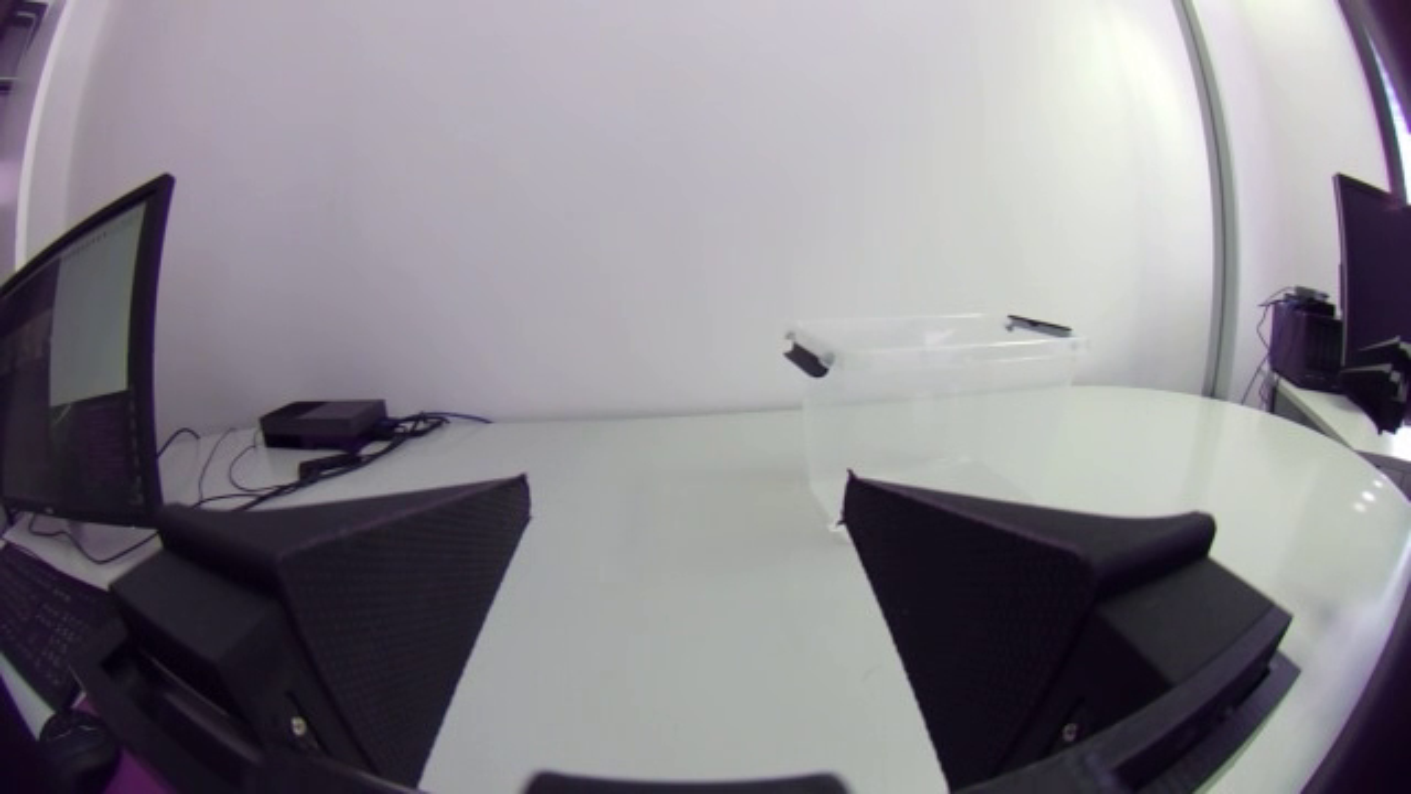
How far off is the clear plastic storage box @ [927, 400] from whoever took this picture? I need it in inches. 14.5 inches
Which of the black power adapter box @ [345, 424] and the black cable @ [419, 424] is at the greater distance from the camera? the black cable
